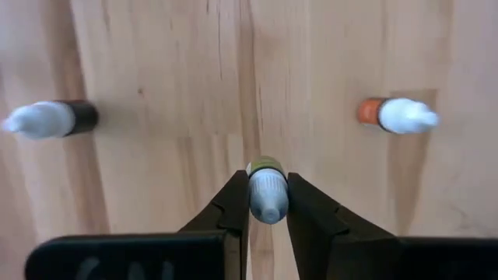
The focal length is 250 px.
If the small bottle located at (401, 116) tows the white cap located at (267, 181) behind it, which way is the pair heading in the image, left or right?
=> Right
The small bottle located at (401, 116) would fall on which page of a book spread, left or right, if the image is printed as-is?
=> Right
